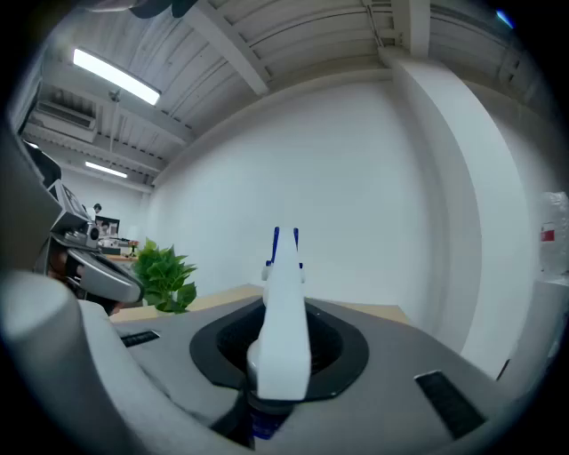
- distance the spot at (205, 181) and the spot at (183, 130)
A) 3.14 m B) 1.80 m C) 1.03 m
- B
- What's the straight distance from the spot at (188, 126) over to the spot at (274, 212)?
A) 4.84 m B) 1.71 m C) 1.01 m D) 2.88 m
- D
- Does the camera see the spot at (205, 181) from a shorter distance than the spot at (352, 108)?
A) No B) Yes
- A
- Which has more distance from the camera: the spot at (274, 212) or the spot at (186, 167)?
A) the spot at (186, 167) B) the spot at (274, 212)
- A
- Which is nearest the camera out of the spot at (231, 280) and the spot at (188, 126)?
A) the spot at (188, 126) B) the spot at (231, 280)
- B
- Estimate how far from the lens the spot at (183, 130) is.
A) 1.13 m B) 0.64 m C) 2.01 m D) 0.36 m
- C
